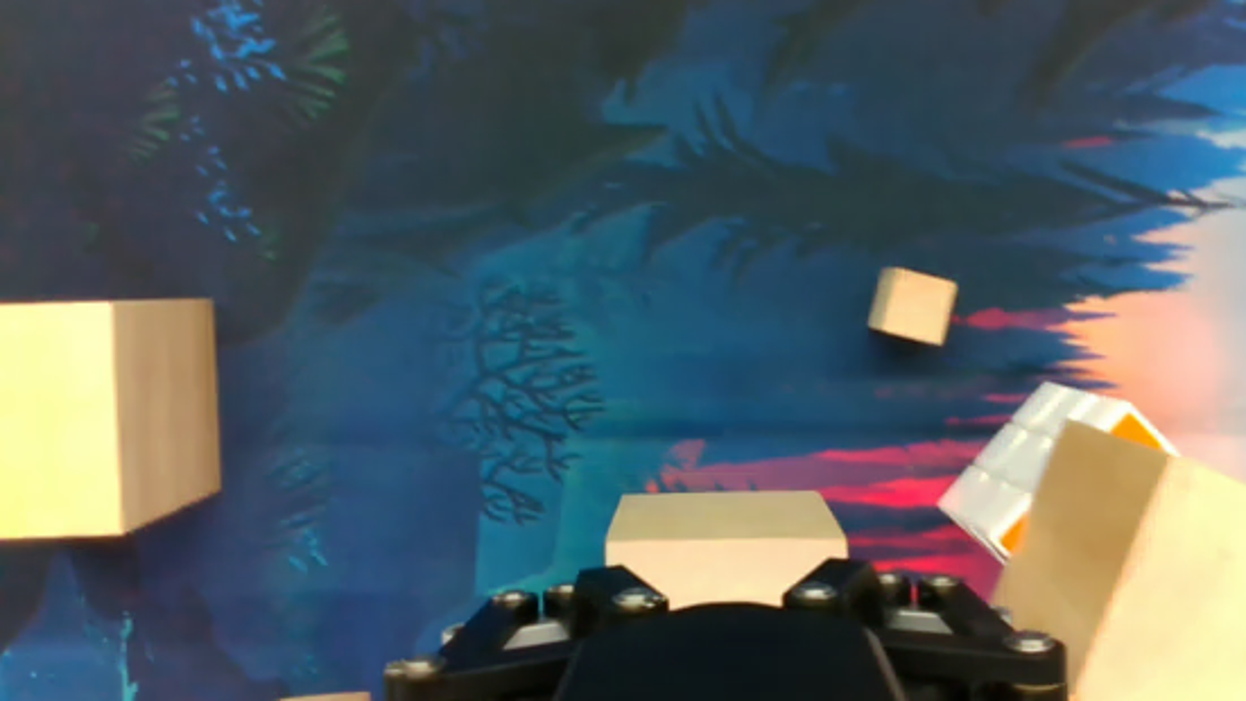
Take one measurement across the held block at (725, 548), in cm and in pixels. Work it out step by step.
Physical size ~ 5.9 cm
Opposite edges: (604, 551), (846, 546)
Size in pixels = sqrt((846 - 604)**2 + (551 - 546)**2) = 242 px
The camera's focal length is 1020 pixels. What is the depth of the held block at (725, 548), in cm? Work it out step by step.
Distance = focal length * physical size / size in pixels = 1020 * 5.9 / 242 = 24.9 cm
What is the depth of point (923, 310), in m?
0.318
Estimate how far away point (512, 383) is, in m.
0.330
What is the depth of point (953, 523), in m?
0.342
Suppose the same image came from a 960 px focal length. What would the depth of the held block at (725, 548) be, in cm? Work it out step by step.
Distance = focal length * physical size / size in pixels = 960 * 5.9 / 242 = 23.4 cm
